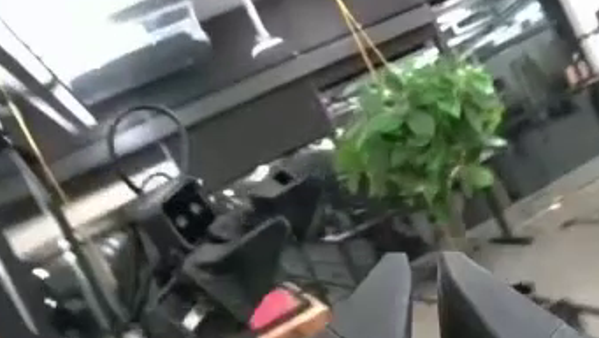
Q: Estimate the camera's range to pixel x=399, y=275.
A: It's about 9.1 cm away.
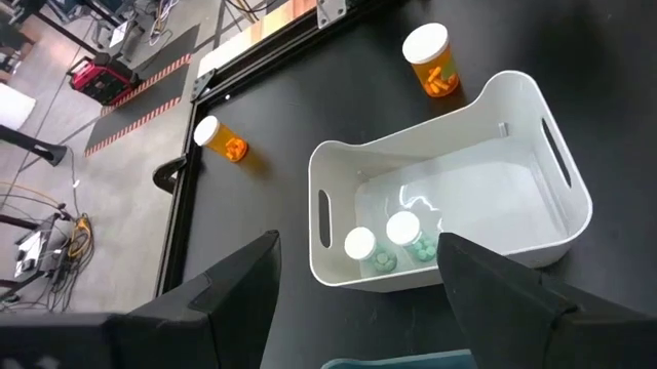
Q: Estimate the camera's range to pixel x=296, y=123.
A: It's about 48.1 cm away.
